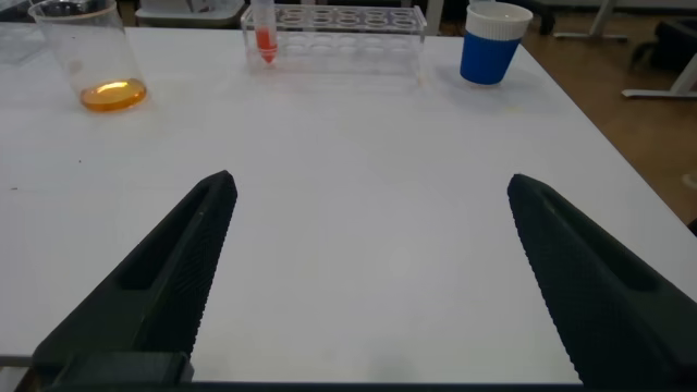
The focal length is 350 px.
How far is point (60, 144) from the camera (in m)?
0.374
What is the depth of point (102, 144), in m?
0.376
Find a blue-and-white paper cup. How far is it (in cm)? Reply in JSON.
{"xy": [497, 23], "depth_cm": 41.5}
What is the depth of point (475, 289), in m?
0.261
